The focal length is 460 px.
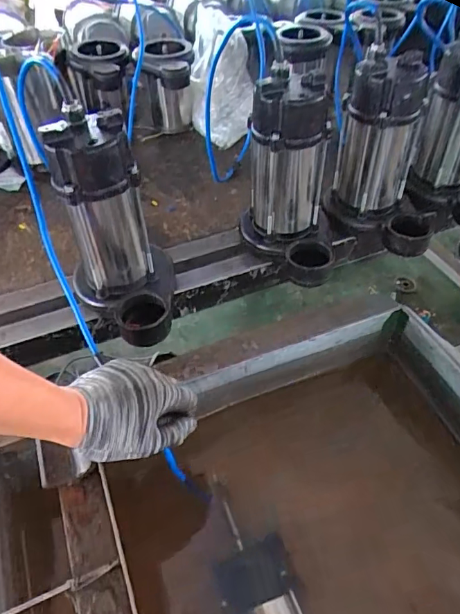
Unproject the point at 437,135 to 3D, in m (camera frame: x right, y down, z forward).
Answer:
(0.336, -0.278, 0.749)

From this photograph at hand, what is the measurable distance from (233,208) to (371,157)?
0.757 ft

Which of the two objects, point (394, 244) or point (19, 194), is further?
point (19, 194)

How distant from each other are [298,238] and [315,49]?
1.814 ft

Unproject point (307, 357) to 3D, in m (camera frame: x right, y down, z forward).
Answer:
(0.107, 0.070, 0.636)

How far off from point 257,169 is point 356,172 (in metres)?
0.175

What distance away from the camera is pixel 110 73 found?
0.897 metres

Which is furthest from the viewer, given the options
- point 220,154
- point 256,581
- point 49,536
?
point 220,154

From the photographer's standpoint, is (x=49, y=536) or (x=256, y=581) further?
(x=49, y=536)

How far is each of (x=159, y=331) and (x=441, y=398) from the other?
379 mm

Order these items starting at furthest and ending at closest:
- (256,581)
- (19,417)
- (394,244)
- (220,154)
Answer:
(220,154)
(394,244)
(256,581)
(19,417)

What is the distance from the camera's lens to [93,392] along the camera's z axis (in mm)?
449

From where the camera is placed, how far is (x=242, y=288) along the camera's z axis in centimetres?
71.5

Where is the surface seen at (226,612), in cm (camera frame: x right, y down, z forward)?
(-0.4, 34.0, 51.4)

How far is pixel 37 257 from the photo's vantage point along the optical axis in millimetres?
709

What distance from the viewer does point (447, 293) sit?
1.863 metres

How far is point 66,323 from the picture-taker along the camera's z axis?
62.3 centimetres

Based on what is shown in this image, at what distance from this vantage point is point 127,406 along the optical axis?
444 mm

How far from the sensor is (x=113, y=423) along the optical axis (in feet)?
1.434

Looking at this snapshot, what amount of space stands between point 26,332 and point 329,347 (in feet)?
1.347

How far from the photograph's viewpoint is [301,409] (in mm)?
687

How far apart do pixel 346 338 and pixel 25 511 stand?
47.2 cm

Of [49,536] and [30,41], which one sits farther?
[30,41]
